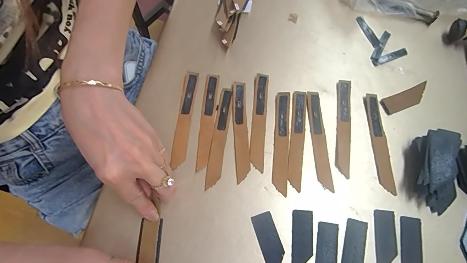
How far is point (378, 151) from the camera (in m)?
0.303
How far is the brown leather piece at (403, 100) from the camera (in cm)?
32.3
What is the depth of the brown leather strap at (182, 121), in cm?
30.2
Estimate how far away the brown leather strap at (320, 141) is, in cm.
30.4
